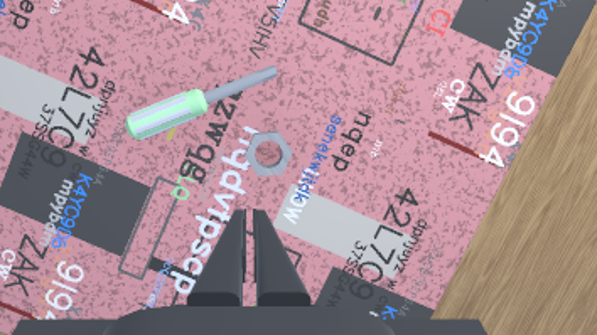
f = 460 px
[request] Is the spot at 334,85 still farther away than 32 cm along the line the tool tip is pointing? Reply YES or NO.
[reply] NO
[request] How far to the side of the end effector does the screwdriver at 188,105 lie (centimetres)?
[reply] 3.7 cm to the left
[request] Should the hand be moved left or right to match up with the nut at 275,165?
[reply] right
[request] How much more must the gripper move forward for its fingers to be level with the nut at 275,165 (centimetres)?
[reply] ~10.3 cm
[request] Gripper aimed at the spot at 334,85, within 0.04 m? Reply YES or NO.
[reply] NO
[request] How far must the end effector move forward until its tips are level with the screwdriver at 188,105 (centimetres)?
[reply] ~11.2 cm
